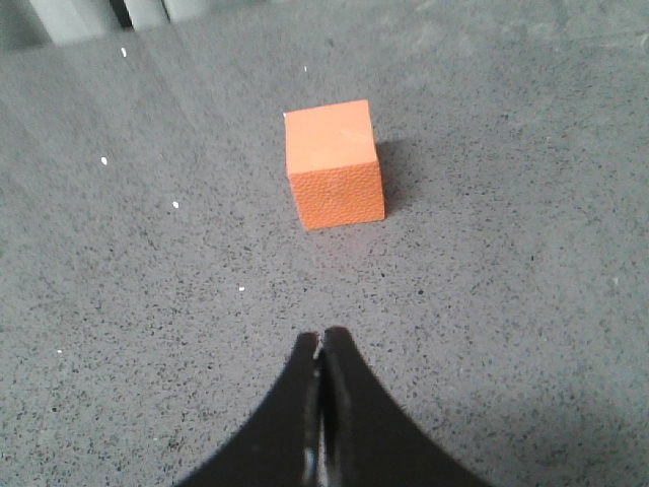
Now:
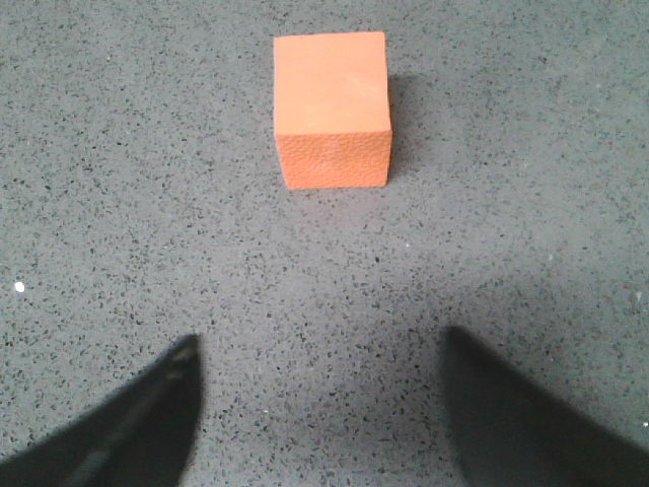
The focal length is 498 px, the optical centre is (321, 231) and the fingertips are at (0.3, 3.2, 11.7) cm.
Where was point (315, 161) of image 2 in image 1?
[323, 198]
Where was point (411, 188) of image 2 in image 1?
[406, 218]
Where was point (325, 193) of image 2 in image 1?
[335, 229]
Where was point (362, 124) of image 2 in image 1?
[355, 159]
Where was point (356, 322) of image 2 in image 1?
[368, 325]
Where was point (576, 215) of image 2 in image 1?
[550, 223]
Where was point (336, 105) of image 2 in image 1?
[334, 150]
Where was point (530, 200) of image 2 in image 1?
[509, 216]
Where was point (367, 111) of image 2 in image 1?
[358, 150]
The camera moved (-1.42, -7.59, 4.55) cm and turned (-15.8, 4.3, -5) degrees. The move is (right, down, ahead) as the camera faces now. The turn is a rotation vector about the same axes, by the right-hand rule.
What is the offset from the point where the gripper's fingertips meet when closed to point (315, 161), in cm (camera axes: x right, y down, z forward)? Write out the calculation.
Match in image 1: (323, 198)
Lens distortion: small
Corrected for the turn = (323, 198) rotated by (15.8, -4.3, 5) degrees = (294, 52)
Shift in y = 52 − 161 = -109 px
Pixels from centre = 52 − 231 = -179 px
Depth = (focal length × move down − pixels from centre × move ahead) ÷ shift = (498 × (-7.59) − (-179) × 4.55) ÷ (-109) = (-3779.82 − (-814.45)) ÷ (-109) = -2965.37 ÷ (-109) = 27.2 cm
Right of the camera = (x − centre x) × depth ÷ focal length = (315 − 321) × 27.2 ÷ 498 = -0.3 cm
Down from the camera = (y − centre y) × depth ÷ focal length = (161 − 231) × 27.2 ÷ 498 = -3.8 cm
Offset = (right, down, depth) − fingertips = (-0.3, -3.8, 27.2) − (0.3, 3.2, 11.7) = (-0.6, -7.0, 15.5) cm
If I closed now, would that point be between the fingertips? no
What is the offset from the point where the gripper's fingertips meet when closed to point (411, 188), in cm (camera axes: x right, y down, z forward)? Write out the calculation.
Match in image 1: (406, 218)
Lens distortion: small
Corrected for the turn = (406, 218) rotated by (15.8, -4.3, 5) degrees = (378, 83)
Shift in y = 83 − 188 = -105 px
Pixels from centre = 83 − 231 = -148 px
Depth = (focal length × move down − pixels from centre × move ahead) ÷ shift = (498 × (-7.59) − (-148) × 4.55) ÷ (-105) = (-3779.82 − (-673.4)) ÷ (-105) = -3106.42 ÷ (-105) = 29.6 cm
Right of the camera = (x − centre x) × depth ÷ focal length = (411 − 321) × 29.6 ÷ 498 = 5.3 cm
Down from the camera = (y − centre y) × depth ÷ focal length = (188 − 231) × 29.6 ÷ 498 = -2.6 cm
Offset = (right, down, depth) − fingertips = (5.3, -2.6, 29.6) − (0.3, 3.2, 11.7) = (5.0, -5.8, 17.9) cm
If I closed now, would that point be between the fingertips? no
